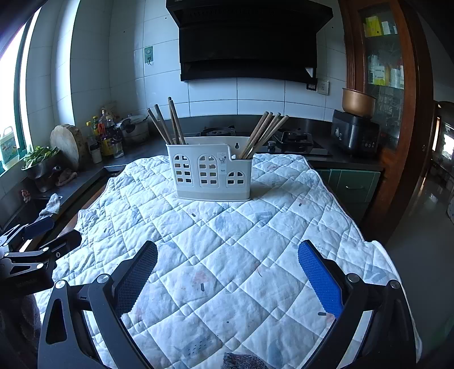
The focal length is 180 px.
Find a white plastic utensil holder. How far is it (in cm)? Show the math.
Pixel: (207, 172)
Endpoints: (171, 168), (250, 168)
Apparent size = 250 - 171 = 79 px
True size ≈ 18.4 cm
Distance from the camera = focal length * true size / apparent size = 180 * 18.4 / 79 = 41.9 cm
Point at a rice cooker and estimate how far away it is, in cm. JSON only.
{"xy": [133, 127], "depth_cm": 92.3}
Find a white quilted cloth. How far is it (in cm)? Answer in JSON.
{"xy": [227, 285], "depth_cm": 23.8}
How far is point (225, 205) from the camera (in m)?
0.41
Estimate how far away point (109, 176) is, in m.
0.77
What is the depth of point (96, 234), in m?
0.32
